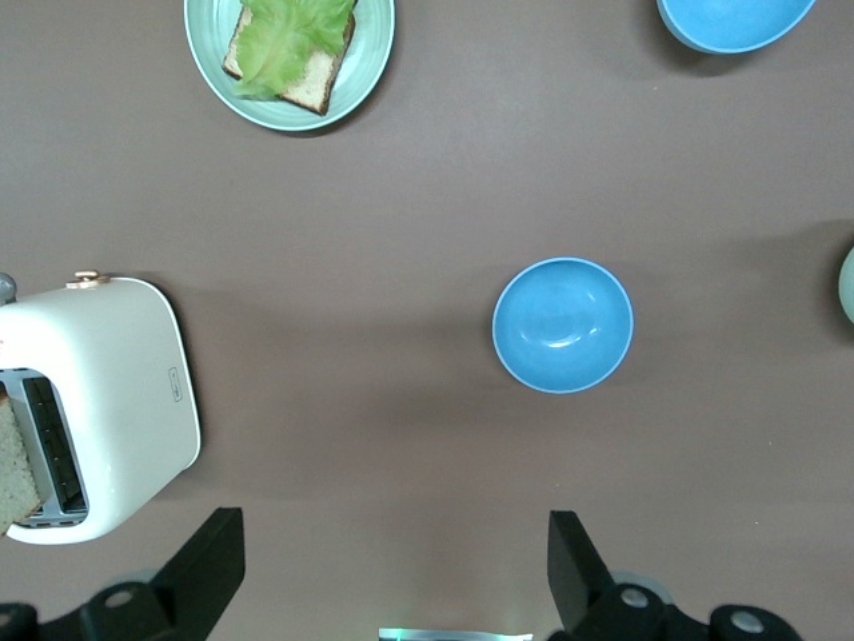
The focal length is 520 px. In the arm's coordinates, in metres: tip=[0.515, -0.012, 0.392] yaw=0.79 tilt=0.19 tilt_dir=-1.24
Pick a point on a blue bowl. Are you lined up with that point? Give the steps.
Blue bowl: pixel (562, 319)
Where the gripper would land: (453, 287)
Offset right in the image ≈ 0.114 m
Offset up in the image ≈ -0.032 m
Image right, in the arm's axes = (cos(yaw), sin(yaw)) = (cos(0.79), sin(0.79)) = (0.704, 0.710)
Image up, in the arm's axes = (-sin(yaw), cos(yaw)) = (-0.710, 0.704)
Move = offset right × image right + offset up × image up = 0.114 × (0.704, 0.710) + (-0.032) × (-0.710, 0.704) = (0.103, 0.058) m
Goal = tip + move = (0.515, -0.012) + (0.103, 0.058) = (0.618, 0.046) m
Distance to move = √(0.103² + 0.058²) = 0.118 m
Lined up (within 0.02 m)? 0.118 ≥ 0.02, so no
